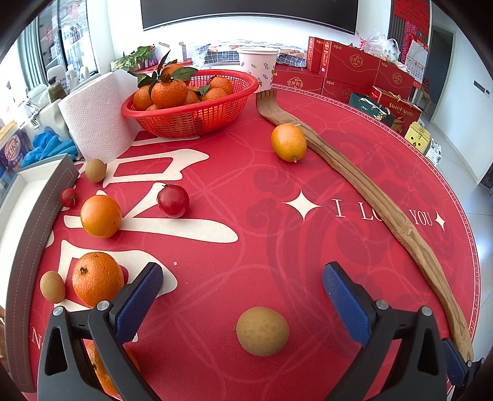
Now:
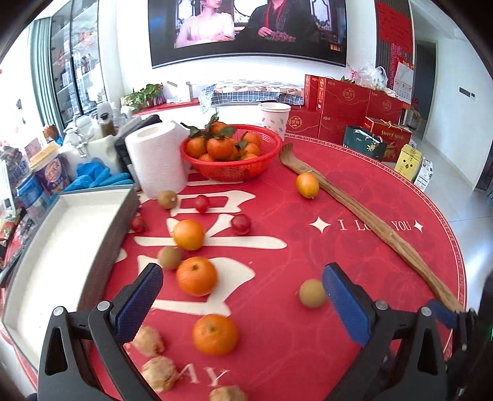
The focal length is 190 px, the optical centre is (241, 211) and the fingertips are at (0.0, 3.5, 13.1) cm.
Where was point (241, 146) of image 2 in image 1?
[202, 92]
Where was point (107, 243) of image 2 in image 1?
[32, 225]
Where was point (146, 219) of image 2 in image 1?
[78, 193]
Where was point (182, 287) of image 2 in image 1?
[78, 295]
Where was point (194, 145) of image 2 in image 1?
[141, 95]
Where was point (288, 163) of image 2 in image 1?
[267, 114]
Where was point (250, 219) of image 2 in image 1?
[187, 193]
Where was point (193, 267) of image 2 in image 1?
[82, 270]
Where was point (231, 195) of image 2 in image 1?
[178, 156]
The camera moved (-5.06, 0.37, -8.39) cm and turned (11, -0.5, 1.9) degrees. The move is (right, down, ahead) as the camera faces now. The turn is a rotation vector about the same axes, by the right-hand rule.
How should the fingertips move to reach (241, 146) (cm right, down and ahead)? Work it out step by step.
Same point in image 1: (202, 92)
Lens distortion: too large to triangulate
Depth ≈ 30.3 cm
Right of the camera ≈ 0.0 cm
Down from the camera ≈ -10.6 cm
Offset = (right, down, depth) − fingertips = (0.0, -10.6, 30.3) − (0.0, 3.5, 13.1) = (0.0, -14.1, 17.2) cm
Would the fingertips close on that exact spot? no
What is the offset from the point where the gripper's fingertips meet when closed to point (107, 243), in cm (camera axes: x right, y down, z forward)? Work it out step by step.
Same point in image 1: (32, 225)
Lens distortion: too large to triangulate
Depth ≈ 17.3 cm
Right of the camera ≈ -15.2 cm
Down from the camera ≈ 3.6 cm
Offset = (right, down, depth) − fingertips = (-15.2, 3.6, 17.3) − (0.0, 3.5, 13.1) = (-15.2, 0.1, 4.2) cm
Would the fingertips close on that exact spot? no
